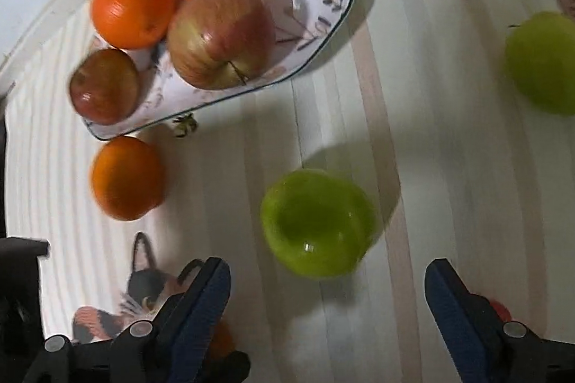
Q: If air were blown at the loose orange seen at column 127, row 177 from the outside inward toward the photo's middle, which way would the loose orange seen at column 127, row 177 be pushed, right or left?
A: right
Q: If the loose orange seen at column 127, row 177 were pulled directly toward the green apple, would it move to the right or left in the image?
A: right
